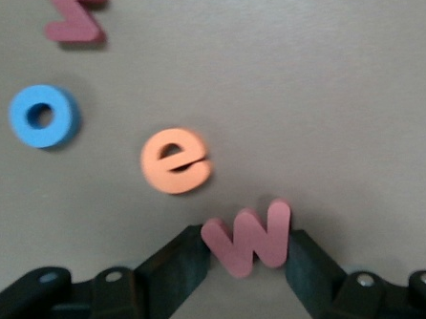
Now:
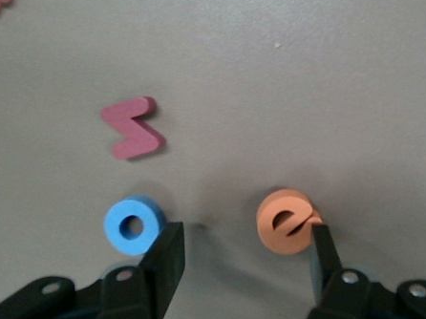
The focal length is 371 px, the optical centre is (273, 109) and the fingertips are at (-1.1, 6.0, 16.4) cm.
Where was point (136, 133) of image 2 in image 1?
[76, 17]
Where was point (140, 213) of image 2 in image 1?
[55, 103]
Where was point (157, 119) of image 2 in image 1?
[104, 13]
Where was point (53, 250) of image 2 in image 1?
out of view
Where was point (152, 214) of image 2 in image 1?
[66, 107]
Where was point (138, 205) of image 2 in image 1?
[54, 94]
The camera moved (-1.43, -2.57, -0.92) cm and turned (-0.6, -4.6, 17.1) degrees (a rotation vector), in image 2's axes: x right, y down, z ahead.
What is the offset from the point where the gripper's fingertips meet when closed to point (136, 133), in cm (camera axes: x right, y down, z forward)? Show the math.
Same point in image 1: (76, 17)
Lens distortion: small
Without the rotation = (76, 17) rotated by (0.6, 4.6, -17.1) degrees = (94, 72)
Shift in y = 72 - 133 = -61 px
Pixels from centre = 72 - 109 = -37 px
Depth = (focal length × move down - pixels from centre × move ahead) / shift = (371 × (-2.57) - (-37) × (-0.92)) / (-61) = (-953.47 - 34.04) / (-61) = -987.51 / (-61) = 16.2 cm
Right of the camera = (x - centre x) × depth / focal length = (136 - 273) × 16.2 / 371 = -6.0 cm
Down from the camera = (y - centre y) × depth / focal length = (133 - 109) × 16.2 / 371 = 1.0 cm
Offset = (right, down, depth) - fingertips = (-6.0, 1.0, 16.2) - (-1.1, 6.0, 16.4) = (-4.9, -5.0, -0.2) cm
Would the fingertips close on that exact spot? no
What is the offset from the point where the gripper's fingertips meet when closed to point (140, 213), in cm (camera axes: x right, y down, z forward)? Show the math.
Same point in image 1: (55, 103)
Lens distortion: small
Without the rotation = (55, 103) rotated by (0.6, 4.6, -17.1) degrees = (100, 157)
Shift in y = 157 - 213 = -56 px
Pixels from centre = 157 - 109 = 48 px
Depth = (focal length × move down - pixels from centre × move ahead) / shift = (371 × (-2.57) - 48 × (-0.92)) / (-56) = (-953.47 - (-44.16)) / (-56) = -909.31 / (-56) = 16.2 cm
Right of the camera = (x - centre x) × depth / focal length = (140 - 273) × 16.2 / 371 = -5.8 cm
Down from the camera = (y - centre y) × depth / focal length = (213 - 109) × 16.2 / 371 = 4.5 cm
Offset = (right, down, depth) - fingertips = (-5.8, 4.5, 16.2) - (-1.1, 6.0, 16.4) = (-4.7, -1.5, -0.2) cm
Would the fingertips close on that exact spot? maybe
